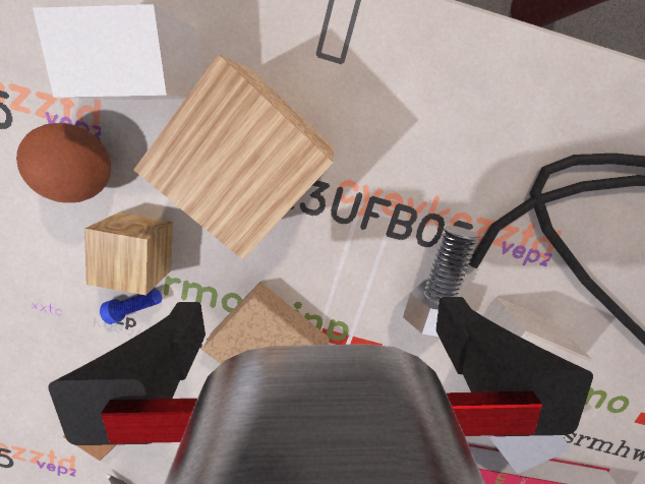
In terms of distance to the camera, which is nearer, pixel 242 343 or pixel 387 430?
pixel 387 430

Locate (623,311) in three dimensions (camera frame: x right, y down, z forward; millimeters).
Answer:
(191, 44, 240)

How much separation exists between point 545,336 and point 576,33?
85.4 cm

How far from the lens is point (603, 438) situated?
28.1cm

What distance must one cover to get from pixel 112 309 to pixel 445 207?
0.728ft

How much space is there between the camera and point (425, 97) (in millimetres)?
208

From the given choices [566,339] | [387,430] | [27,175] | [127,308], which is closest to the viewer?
[387,430]

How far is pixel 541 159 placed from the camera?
21.6 cm

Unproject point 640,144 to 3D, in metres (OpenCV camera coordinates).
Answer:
(0.178, -0.054, 0.212)

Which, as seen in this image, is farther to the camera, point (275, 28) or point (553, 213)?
point (553, 213)

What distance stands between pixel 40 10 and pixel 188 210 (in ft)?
0.326

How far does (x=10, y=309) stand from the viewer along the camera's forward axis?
0.865 feet

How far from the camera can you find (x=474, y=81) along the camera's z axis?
20.4 centimetres

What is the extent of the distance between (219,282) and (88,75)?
136 mm

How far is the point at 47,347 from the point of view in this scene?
0.273 metres

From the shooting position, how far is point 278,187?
0.165m

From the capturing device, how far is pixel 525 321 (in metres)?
0.222
